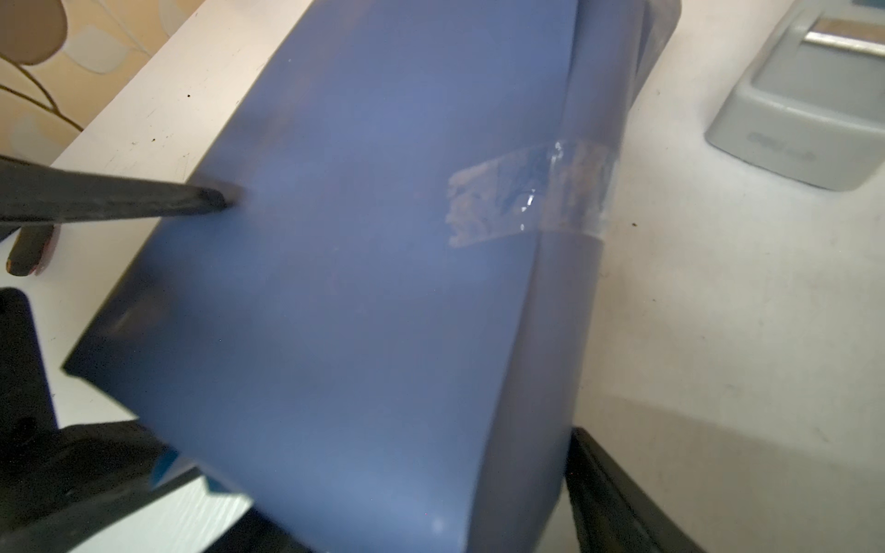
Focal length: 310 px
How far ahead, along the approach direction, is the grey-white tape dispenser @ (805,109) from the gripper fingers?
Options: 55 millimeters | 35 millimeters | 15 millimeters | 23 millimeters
55 millimeters
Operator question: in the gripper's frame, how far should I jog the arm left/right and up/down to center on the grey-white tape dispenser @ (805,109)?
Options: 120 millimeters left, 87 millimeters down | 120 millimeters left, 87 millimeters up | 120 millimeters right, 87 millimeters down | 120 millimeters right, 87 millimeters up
120 millimeters right, 87 millimeters up
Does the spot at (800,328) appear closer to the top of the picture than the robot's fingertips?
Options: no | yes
yes
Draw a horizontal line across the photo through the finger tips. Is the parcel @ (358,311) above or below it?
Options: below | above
above
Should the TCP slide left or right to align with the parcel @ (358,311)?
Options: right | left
left
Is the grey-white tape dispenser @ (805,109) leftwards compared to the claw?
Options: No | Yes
No
